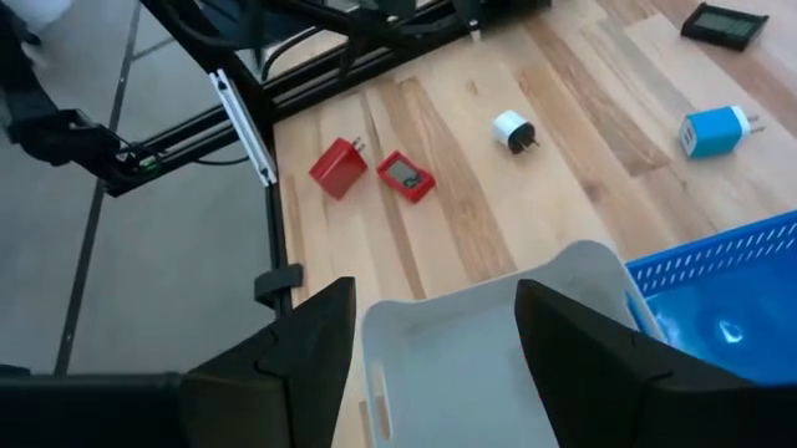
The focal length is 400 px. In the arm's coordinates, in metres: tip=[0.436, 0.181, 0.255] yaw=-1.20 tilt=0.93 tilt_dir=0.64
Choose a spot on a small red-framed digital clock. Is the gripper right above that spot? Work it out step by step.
Small red-framed digital clock: at (407, 179)
Going straight down, the gripper lands at: (521, 404)
Offset right in the picture ≈ -0.089 m
Offset up in the picture ≈ 0.233 m
Picture right, in the arm's axes = (cos(yaw), sin(yaw)) = (cos(-1.20), sin(-1.20)) = (0.362, -0.932)
Picture up, in the arm's axes = (-sin(yaw), cos(yaw)) = (0.932, 0.362)
Move = offset right · picture right + offset up · picture up = -0.089 · (0.362, -0.932) + 0.233 · (0.932, 0.362) = (0.185, 0.167) m
Target = tip + move = (0.436, 0.181) + (0.185, 0.167) = (0.621, 0.348) m
Distance to move = √(0.185² + 0.167²) = 0.249 m
Lined up (within 0.02 m)? 0.249 ≥ 0.02, so no
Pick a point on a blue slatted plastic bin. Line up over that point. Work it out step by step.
Blue slatted plastic bin: at (717, 284)
Going straight down, the gripper lands at: (521, 404)
Offset right in the picture ≈ 0.163 m
Offset up in the picture ≈ 0.083 m
Picture right, in the arm's axes = (cos(yaw), sin(yaw)) = (cos(-1.20), sin(-1.20)) = (0.362, -0.932)
Picture up, in the arm's axes = (-sin(yaw), cos(yaw)) = (0.932, 0.362)
Move = offset right · picture right + offset up · picture up = 0.163 · (0.362, -0.932) + 0.083 · (0.932, 0.362) = (0.136, -0.122) m
Target = tip + move = (0.436, 0.181) + (0.136, -0.122) = (0.572, 0.059) m
Distance to move = √(0.136² + (-0.122)²) = 0.183 m
Lined up before the move (within 0.02 m)? 0.183 ≥ 0.02, so no
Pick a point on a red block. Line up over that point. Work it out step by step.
Red block: at (336, 172)
Going straight down, the gripper lands at: (521, 404)
Offset right in the picture ≈ -0.166 m
Offset up in the picture ≈ 0.247 m
Picture right, in the arm's axes = (cos(yaw), sin(yaw)) = (cos(-1.20), sin(-1.20)) = (0.362, -0.932)
Picture up, in the arm's axes = (-sin(yaw), cos(yaw)) = (0.932, 0.362)
Move = offset right · picture right + offset up · picture up = -0.166 · (0.362, -0.932) + 0.247 · (0.932, 0.362) = (0.170, 0.244) m
Target = tip + move = (0.436, 0.181) + (0.170, 0.244) = (0.606, 0.425) m
Distance to move = √(0.170² + 0.244²) = 0.297 m
Lined up before the move (within 0.02 m)? 0.297 ≥ 0.02, so no
